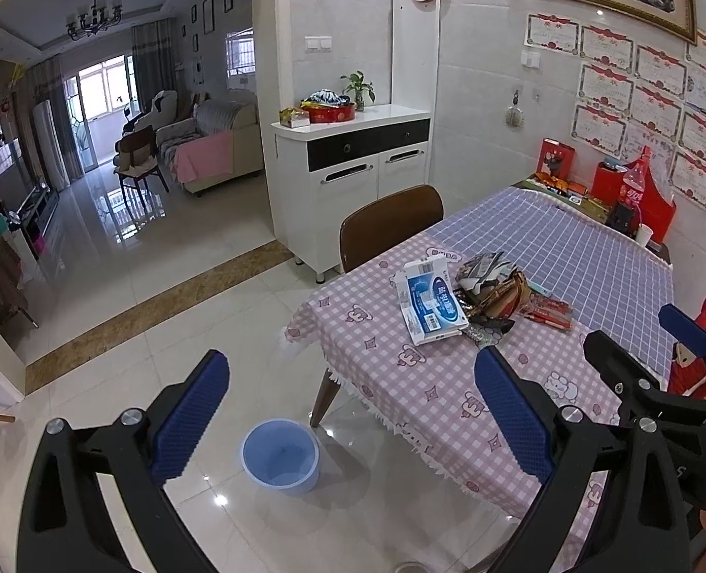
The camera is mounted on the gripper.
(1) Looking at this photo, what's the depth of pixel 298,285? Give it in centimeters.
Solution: Looks like 175.1 centimeters.
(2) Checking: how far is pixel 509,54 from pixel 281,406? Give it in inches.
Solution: Around 75.6 inches.
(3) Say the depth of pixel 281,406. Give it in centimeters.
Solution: It's roughly 119.6 centimeters from the lens.
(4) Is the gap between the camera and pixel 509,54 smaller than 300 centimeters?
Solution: yep
